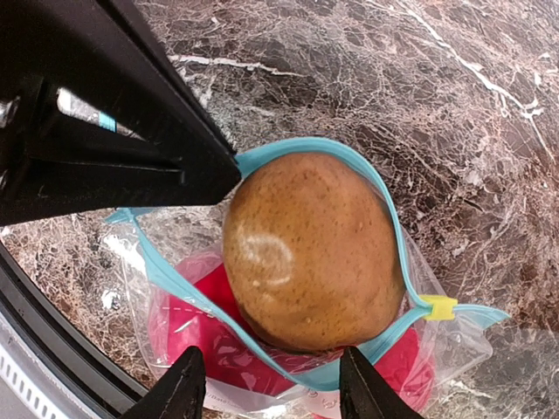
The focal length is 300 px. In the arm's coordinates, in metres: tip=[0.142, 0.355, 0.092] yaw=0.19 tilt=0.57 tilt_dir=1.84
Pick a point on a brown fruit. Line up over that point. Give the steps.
Brown fruit: at (311, 253)
Spot straight below the gripper: (272, 362)
Offset right in the image ≈ 0.011 m
Offset up in the image ≈ 0.039 m
Image right, in the arm's axes = (cos(yaw), sin(yaw)) = (cos(0.19), sin(0.19)) = (0.982, 0.189)
Image up, in the arm's axes = (-sin(yaw), cos(yaw)) = (-0.189, 0.982)
Move = offset right · image right + offset up · image up = 0.011 · (0.982, 0.189) + 0.039 · (-0.189, 0.982) = (0.003, 0.040) m
Target = tip + move = (0.142, 0.355) + (0.003, 0.040) = (0.145, 0.395) m
Distance to move = √(0.003² + 0.040²) = 0.040 m
Already lined up (within 0.02 m)? 0.040 ≥ 0.02, so no
